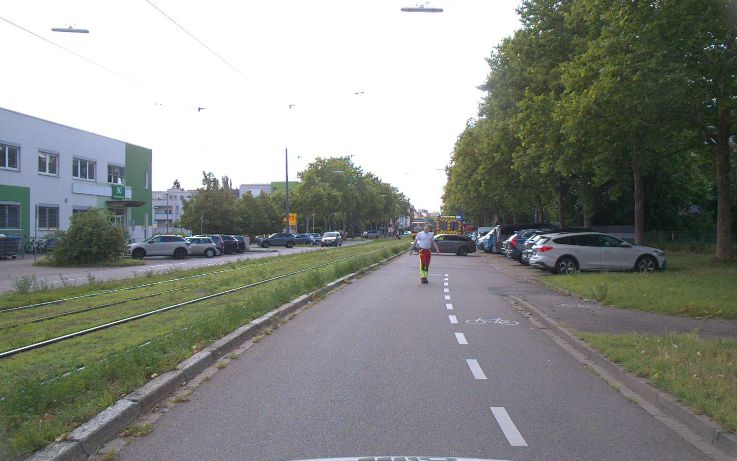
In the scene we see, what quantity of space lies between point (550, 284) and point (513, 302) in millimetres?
4594

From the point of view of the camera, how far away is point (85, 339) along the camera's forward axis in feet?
29.5

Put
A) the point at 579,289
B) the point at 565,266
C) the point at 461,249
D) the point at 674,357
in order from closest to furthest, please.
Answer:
the point at 674,357
the point at 579,289
the point at 565,266
the point at 461,249

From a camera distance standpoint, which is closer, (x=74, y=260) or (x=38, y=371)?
(x=38, y=371)

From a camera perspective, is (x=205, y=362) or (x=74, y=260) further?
(x=74, y=260)

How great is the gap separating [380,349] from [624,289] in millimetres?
8098

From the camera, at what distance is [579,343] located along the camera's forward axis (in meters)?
8.25

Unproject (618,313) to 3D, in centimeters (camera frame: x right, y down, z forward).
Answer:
(422, 143, 1072)

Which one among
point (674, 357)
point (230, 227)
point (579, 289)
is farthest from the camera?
point (230, 227)

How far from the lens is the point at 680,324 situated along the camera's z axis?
31.4 ft

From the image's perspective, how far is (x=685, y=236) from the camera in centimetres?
4649

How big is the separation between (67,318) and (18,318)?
994mm

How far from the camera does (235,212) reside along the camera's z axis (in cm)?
6991

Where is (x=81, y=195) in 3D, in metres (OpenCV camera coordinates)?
(-23.38, -2.40, 49.45)

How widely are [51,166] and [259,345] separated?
151 feet

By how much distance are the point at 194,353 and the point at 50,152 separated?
4476cm

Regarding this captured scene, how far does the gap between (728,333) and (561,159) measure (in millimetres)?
14437

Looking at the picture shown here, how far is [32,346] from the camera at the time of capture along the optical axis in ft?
27.7

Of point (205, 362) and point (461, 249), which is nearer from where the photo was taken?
point (205, 362)

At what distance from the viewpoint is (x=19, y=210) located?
42.5m

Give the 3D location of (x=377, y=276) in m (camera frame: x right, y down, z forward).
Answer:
(0.09, 1.59, 20.81)

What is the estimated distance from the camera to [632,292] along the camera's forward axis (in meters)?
12.8

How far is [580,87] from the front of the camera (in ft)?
78.6
